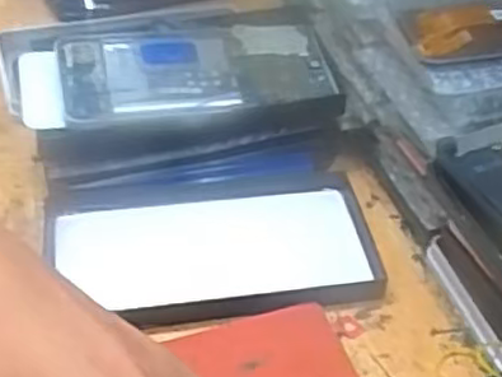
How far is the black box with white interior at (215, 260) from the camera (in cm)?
44.0
